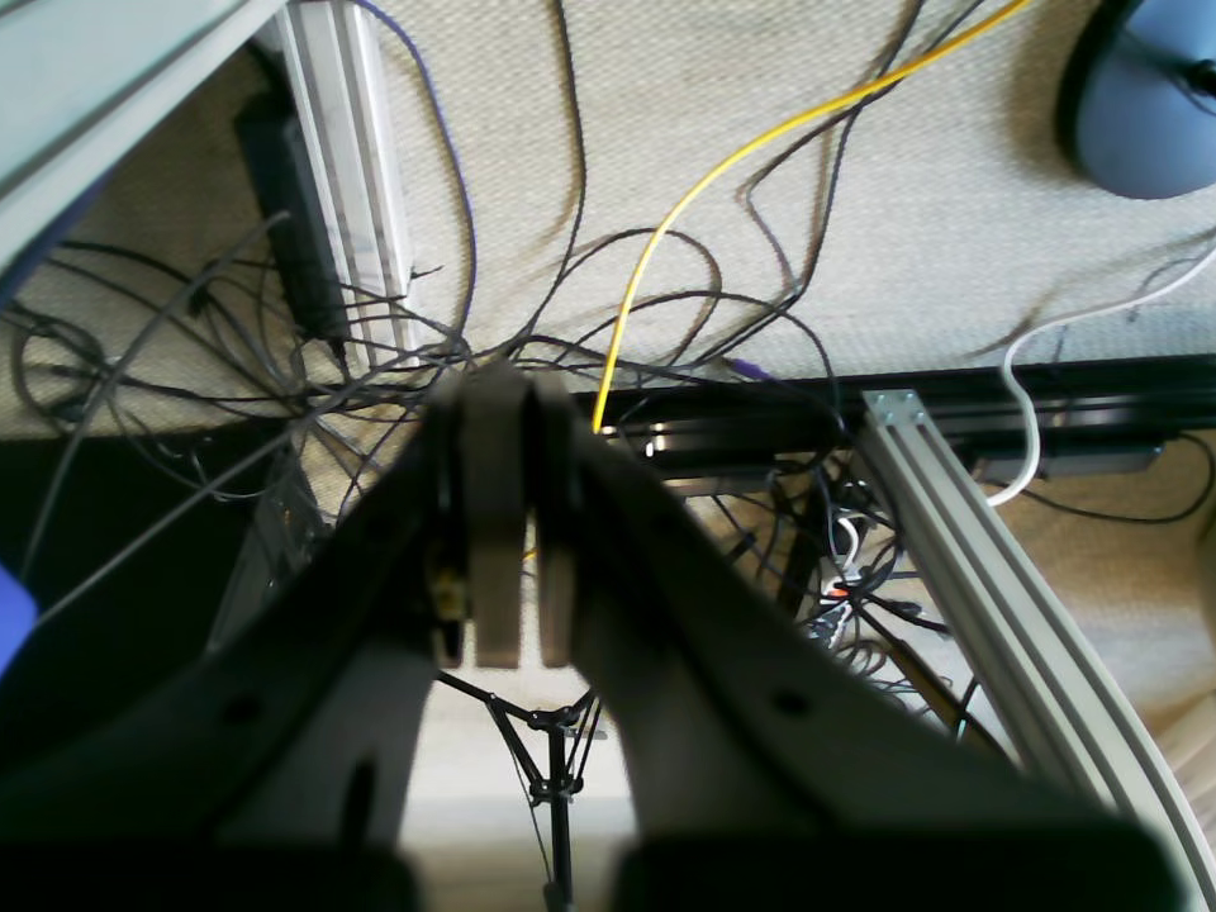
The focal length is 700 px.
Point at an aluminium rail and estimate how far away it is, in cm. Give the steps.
Pixel: (975, 571)
Opposite edges: (986, 694), (1080, 631)
Apparent span = √((1080 - 986)² + (694 - 631)²) = 113 px
Real span ≈ 8.9 cm
Distance = focal length × real span / apparent span = 700 × 8.9 / 113 = 55.1 cm
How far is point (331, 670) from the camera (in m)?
0.064
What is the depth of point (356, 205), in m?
0.623
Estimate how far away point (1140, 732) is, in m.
0.488
